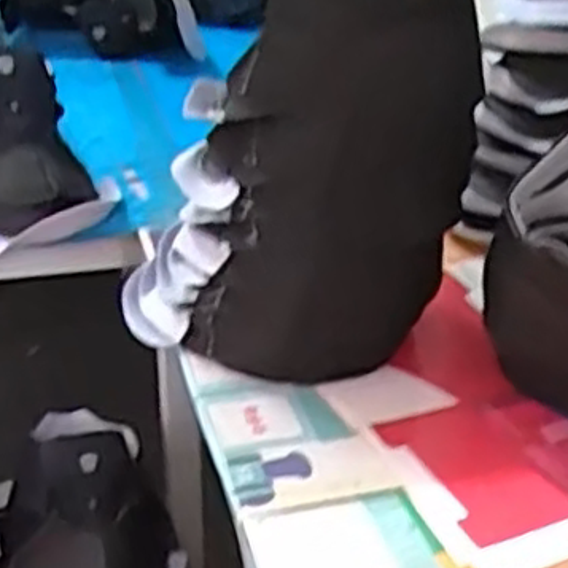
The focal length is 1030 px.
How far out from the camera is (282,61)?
0.707 m

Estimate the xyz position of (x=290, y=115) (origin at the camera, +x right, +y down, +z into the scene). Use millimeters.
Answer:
(5, -117, 719)

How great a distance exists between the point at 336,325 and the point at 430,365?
0.149m

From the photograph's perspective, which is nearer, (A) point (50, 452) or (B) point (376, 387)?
(B) point (376, 387)

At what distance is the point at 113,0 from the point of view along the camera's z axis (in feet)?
5.225

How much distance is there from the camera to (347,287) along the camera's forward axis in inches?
31.22

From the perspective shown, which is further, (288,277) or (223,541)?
(223,541)

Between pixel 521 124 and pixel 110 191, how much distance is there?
0.445 meters

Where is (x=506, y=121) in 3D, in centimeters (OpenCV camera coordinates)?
(23.5, -17.1, 108.0)

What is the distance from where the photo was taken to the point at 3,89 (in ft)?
3.593

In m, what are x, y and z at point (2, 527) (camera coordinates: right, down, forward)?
(-0.342, 0.297, 1.265)

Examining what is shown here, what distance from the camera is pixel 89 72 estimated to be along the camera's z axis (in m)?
1.474

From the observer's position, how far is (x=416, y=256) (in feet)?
2.624

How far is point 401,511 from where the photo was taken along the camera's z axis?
0.728m

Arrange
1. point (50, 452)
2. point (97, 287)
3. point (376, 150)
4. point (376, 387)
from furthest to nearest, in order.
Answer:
1. point (97, 287)
2. point (50, 452)
3. point (376, 387)
4. point (376, 150)

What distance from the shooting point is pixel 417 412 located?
32.82 inches

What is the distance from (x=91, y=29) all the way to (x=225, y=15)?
0.254 m

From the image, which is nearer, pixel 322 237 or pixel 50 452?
pixel 322 237

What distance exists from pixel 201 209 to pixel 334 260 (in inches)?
5.61

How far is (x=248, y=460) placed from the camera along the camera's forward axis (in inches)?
30.17

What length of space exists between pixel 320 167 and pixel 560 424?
11.80 inches

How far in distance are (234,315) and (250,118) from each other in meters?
0.176

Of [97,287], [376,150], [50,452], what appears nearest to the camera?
[376,150]
